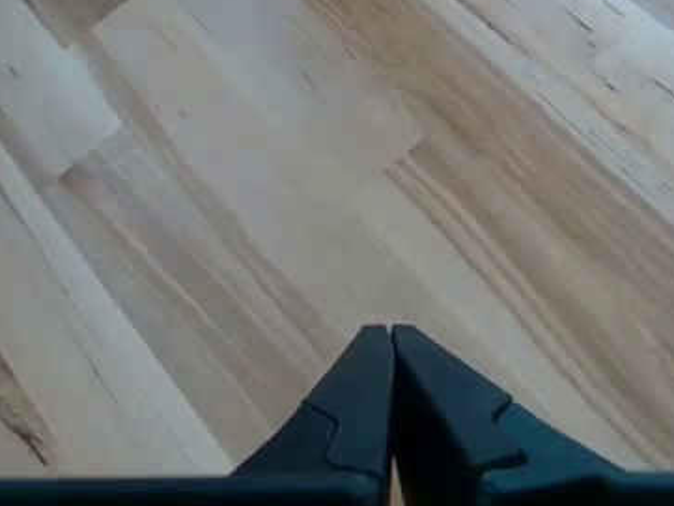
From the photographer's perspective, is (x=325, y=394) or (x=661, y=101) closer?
(x=325, y=394)

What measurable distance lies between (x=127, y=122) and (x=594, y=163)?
180mm

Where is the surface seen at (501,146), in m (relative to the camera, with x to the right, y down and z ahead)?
(0.060, -0.039, 0.221)

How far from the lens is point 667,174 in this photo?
8.30 inches

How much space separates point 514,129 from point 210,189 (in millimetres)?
116

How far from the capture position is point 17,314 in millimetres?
226

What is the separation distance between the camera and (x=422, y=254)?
8.40 inches

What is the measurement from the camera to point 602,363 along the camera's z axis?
7.71 inches

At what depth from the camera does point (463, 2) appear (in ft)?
0.789

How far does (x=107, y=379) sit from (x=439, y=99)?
159 millimetres

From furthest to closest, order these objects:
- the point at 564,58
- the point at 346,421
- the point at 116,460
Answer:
1. the point at 564,58
2. the point at 116,460
3. the point at 346,421

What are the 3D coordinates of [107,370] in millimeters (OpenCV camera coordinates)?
(-82, 42, 215)

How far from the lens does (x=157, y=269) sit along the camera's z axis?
224 millimetres

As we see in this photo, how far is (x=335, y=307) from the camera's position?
21.2 centimetres

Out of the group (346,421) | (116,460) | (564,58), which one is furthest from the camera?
(564,58)

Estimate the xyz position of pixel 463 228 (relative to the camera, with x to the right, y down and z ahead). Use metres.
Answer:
(0.045, -0.009, 0.214)

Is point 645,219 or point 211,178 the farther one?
point 211,178

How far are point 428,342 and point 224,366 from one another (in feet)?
0.417

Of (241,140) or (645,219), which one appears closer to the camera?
(645,219)

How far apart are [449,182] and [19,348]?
0.169 meters

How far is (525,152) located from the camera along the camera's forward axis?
0.220 meters

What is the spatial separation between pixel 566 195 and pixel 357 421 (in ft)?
0.553

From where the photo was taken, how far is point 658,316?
198mm
